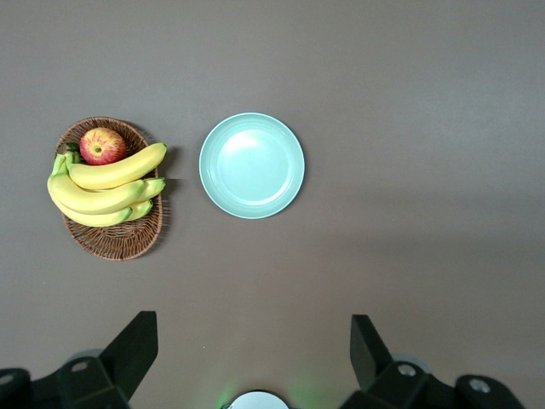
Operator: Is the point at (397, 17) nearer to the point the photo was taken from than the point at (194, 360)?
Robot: yes
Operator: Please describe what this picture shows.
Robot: A wicker basket holding bananas and an apple sits beside a turquoise plate on a plain grey surface, with black gripper parts visible along the bottom edge.
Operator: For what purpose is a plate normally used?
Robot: Serving or holding food
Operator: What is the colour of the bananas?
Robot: Yellow
